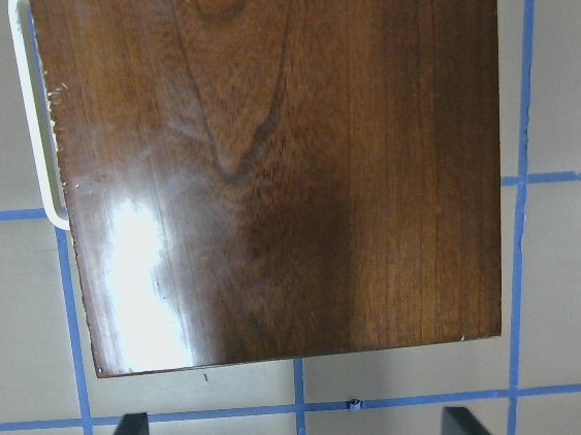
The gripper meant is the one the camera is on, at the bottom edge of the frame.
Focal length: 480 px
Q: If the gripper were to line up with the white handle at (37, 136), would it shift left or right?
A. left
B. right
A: A
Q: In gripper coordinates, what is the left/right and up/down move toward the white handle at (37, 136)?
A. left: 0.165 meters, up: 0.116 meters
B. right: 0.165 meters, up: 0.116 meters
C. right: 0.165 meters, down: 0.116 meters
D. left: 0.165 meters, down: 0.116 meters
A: A
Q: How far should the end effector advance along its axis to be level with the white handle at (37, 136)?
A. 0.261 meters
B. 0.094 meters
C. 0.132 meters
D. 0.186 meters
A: D
